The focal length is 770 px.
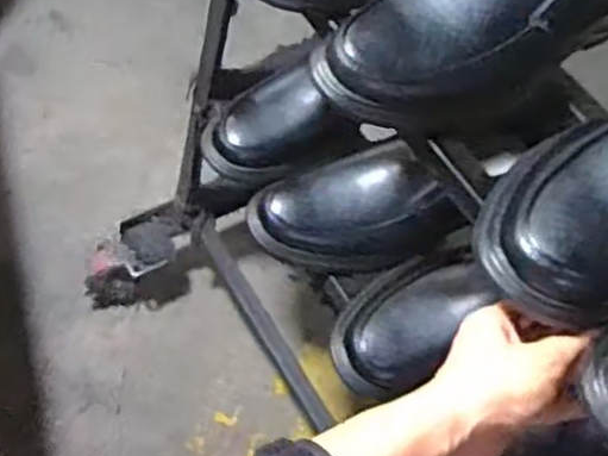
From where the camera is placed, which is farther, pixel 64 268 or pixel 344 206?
pixel 64 268

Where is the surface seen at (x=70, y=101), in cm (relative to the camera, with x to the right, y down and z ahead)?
(-37.6, -20.6, 120.5)

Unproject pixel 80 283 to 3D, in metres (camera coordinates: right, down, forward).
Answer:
(-0.308, 0.080, 1.040)

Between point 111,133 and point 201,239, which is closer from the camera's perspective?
point 201,239

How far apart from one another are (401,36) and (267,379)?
640 millimetres

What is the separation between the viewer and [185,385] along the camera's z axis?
40.25 inches

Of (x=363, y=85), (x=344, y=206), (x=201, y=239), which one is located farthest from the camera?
(x=201, y=239)

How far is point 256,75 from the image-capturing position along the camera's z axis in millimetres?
830

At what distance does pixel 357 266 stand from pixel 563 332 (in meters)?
0.264

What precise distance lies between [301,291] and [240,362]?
147mm

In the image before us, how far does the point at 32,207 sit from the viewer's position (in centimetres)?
106.8

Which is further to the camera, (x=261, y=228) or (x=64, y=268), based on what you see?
(x=64, y=268)

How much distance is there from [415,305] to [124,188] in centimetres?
59.3

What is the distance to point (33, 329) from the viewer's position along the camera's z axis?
97.8 cm

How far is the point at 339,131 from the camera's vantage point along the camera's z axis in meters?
0.747

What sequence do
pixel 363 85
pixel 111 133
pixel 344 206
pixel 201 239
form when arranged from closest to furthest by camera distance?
pixel 363 85
pixel 344 206
pixel 201 239
pixel 111 133

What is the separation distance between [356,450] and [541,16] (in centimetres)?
29.1

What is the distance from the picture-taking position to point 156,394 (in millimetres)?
1007

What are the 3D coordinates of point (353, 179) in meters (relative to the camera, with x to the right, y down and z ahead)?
(0.039, -0.044, 0.713)

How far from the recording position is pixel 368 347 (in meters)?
0.662

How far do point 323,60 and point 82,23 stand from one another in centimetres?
89.3

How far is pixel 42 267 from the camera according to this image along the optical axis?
3.379 feet

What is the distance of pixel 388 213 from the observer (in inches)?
28.18
